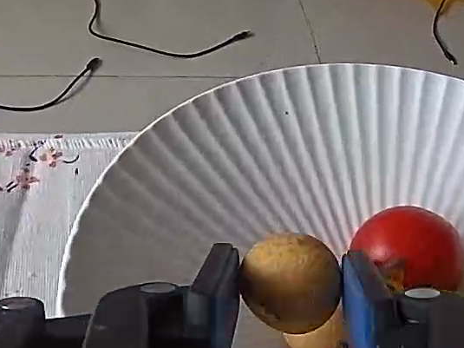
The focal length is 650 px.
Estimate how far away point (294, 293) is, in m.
0.139
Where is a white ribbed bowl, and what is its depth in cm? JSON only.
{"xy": [315, 147], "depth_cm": 24.3}
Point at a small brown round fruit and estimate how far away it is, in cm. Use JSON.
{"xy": [290, 277], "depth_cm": 14.0}
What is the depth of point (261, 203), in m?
0.226
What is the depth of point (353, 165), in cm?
24.5
